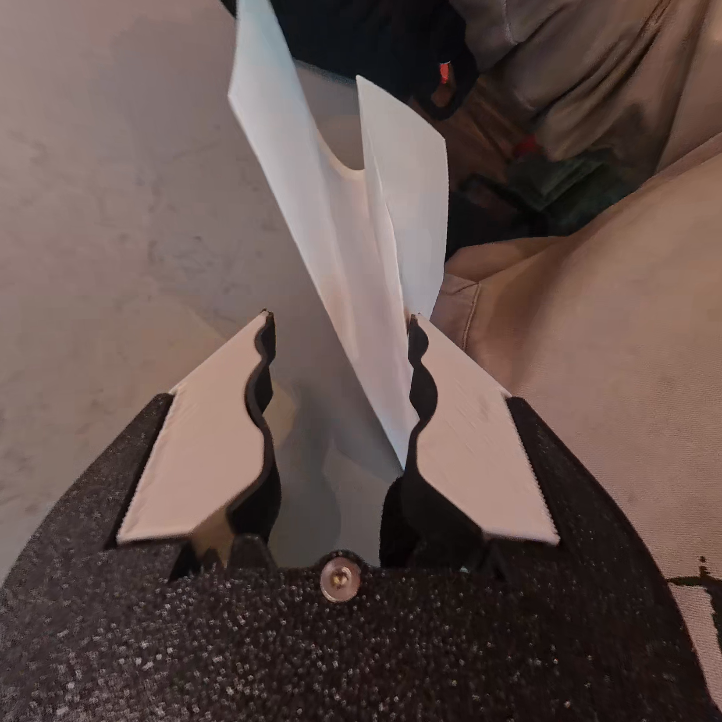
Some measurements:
Prompt: Depth order question: does the spot at pixel 481,62 come after the spot at pixel 556,401 going away from the camera?
Response: yes

Prompt: Is the spot at pixel 218,506 more than 200 millimeters from where the picture was taken?
Response: no

Prompt: Where along the depth axis is the spot at pixel 519,351, counting from the camera?
Response: around 242 millimeters

Prompt: How far away from the viewer does the spot at pixel 314,80 sit?
Response: around 255 millimeters

